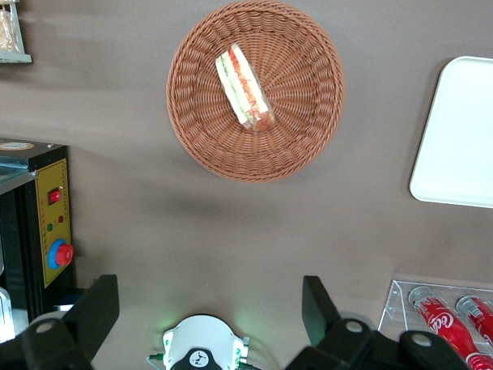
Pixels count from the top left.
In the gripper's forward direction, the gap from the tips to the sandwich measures 33 cm.
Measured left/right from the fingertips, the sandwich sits 3 cm right.
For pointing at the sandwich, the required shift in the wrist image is up.
